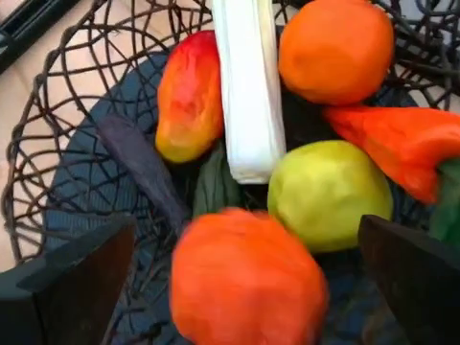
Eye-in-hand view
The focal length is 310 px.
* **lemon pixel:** (328, 195)
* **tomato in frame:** yes
